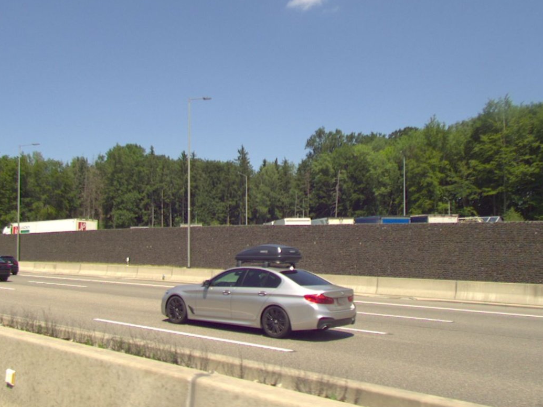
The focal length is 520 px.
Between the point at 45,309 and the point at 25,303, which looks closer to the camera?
the point at 45,309

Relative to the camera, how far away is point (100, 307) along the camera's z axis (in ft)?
53.3

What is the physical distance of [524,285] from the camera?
20652 millimetres

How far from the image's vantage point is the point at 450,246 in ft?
86.0

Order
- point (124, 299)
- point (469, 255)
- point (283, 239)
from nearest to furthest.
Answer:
point (124, 299) < point (469, 255) < point (283, 239)

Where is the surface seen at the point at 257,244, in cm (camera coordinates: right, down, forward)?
(-97, 257, 3346)

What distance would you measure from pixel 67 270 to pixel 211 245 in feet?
41.4

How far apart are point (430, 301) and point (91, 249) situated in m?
40.2

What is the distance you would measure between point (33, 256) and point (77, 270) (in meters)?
14.5

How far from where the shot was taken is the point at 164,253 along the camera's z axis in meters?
38.8

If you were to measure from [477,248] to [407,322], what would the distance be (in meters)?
18.0

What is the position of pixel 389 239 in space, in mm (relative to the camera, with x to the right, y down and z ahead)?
(6129, 1873, 28154)

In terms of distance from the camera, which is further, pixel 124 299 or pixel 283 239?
pixel 283 239

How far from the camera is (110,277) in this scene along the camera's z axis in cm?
3635

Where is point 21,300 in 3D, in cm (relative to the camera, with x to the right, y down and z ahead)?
(-910, 341, 1827)

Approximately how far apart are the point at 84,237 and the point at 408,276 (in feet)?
97.4

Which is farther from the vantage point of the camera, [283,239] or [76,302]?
[283,239]

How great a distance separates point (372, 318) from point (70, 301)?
1270 cm

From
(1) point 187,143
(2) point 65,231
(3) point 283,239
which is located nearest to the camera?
(3) point 283,239

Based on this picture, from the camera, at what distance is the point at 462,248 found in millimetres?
25901

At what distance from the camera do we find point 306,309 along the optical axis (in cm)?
1014

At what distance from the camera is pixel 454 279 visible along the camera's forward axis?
2599cm

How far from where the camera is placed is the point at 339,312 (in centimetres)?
971
